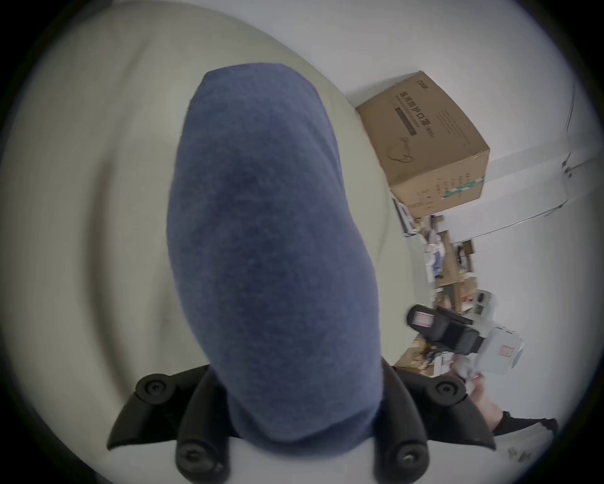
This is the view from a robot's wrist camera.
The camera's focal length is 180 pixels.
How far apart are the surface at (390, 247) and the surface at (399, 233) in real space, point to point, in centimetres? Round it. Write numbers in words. sixteen centimetres
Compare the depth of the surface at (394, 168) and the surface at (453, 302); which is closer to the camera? the surface at (394, 168)
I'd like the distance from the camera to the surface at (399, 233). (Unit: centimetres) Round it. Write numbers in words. fifty-nine centimetres
